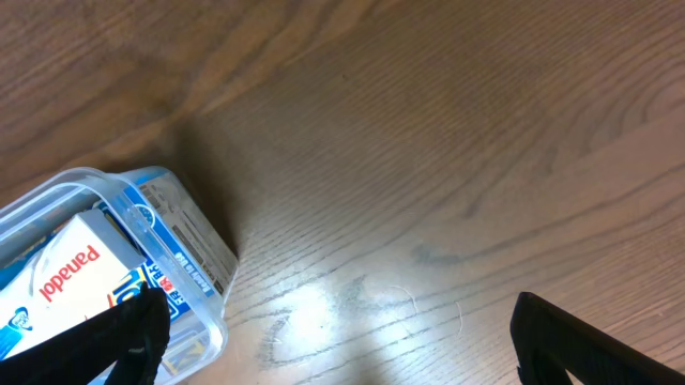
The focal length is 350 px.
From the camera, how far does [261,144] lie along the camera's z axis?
274 millimetres

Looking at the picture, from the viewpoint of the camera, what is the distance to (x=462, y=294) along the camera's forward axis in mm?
313

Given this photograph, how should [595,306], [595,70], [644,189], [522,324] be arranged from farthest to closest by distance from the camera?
[595,306]
[644,189]
[595,70]
[522,324]

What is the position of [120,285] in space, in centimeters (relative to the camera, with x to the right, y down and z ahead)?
(-14.7, 6.3, 23.1)

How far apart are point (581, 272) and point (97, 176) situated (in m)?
0.381

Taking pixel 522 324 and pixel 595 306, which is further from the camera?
pixel 595 306

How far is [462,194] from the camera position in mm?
291

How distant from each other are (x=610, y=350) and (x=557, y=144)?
266 mm

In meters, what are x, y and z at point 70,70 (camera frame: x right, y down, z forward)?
(-0.199, -0.089, 0.254)

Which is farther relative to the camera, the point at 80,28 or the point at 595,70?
the point at 595,70

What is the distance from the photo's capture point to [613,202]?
30.0cm

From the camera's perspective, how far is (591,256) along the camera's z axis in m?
0.311

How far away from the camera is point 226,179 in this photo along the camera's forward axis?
27.8 centimetres

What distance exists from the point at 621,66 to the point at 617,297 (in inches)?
8.20

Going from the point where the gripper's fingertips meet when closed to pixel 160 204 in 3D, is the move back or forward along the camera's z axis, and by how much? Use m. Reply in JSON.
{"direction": "forward", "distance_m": 0.134}

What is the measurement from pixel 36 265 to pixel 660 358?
0.542m

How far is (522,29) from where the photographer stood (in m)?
0.263

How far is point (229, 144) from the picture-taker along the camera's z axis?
272 mm

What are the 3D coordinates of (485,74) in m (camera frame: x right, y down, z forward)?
(0.114, -0.091, 0.270)

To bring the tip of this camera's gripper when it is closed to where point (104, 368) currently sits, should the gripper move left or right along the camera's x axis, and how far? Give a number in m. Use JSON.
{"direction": "left", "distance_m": 0.048}

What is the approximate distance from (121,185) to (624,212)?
391 millimetres

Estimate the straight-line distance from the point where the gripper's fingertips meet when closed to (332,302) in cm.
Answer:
22.3

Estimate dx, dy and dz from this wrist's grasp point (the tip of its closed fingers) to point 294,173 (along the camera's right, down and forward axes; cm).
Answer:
(-3.6, -4.9, 18.6)

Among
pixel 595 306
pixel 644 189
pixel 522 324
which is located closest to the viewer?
pixel 522 324

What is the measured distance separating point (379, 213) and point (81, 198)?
0.701ft

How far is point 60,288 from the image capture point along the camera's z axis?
8.94 inches
